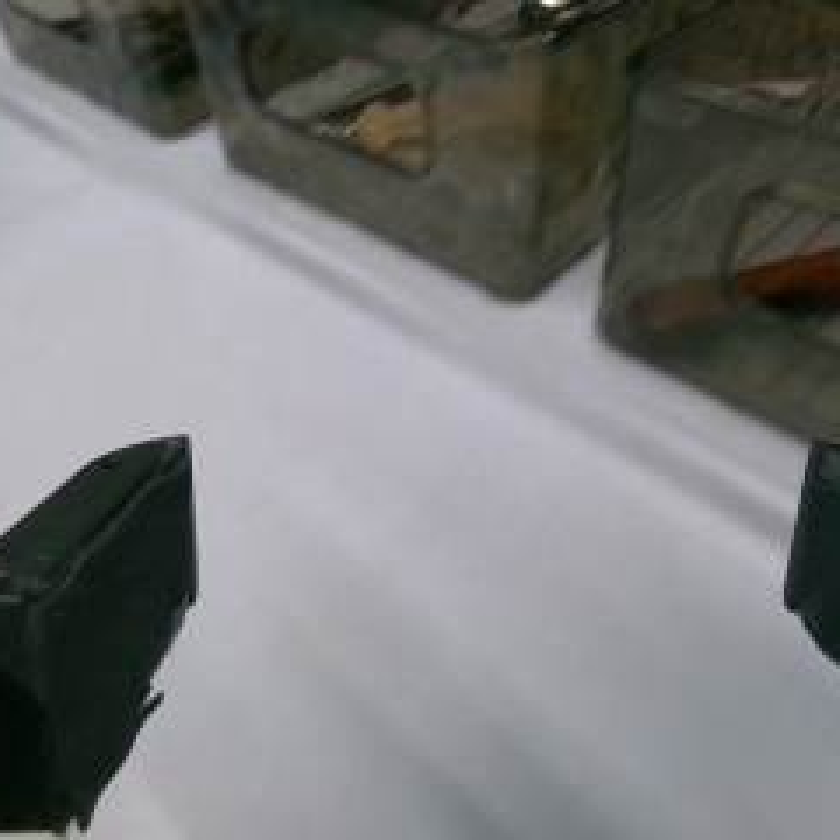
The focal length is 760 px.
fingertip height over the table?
6 cm
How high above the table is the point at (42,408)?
0 cm
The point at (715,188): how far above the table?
6 cm
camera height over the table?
15 cm
